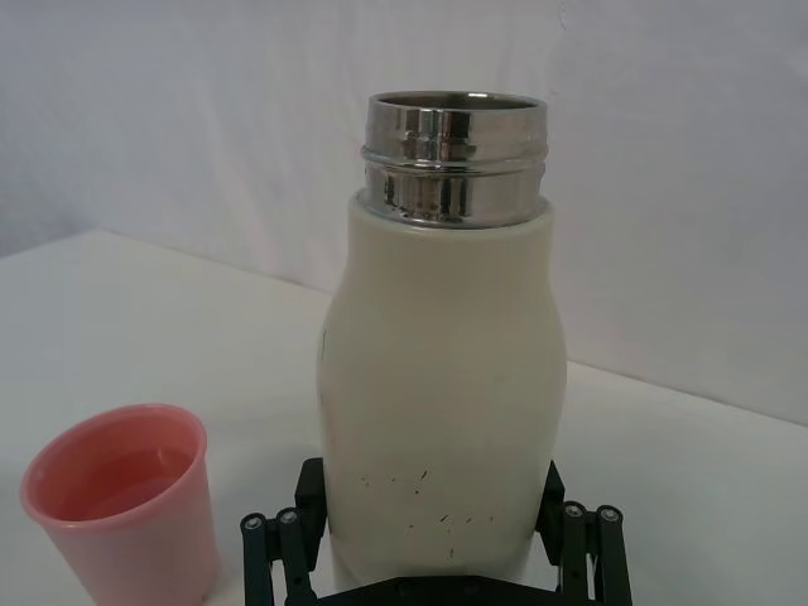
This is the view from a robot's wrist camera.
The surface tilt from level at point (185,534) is 84 deg.
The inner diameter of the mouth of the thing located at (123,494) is 62mm.
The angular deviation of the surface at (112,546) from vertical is 7 deg.
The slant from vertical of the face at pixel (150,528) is 7 deg.
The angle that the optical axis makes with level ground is 28 deg.
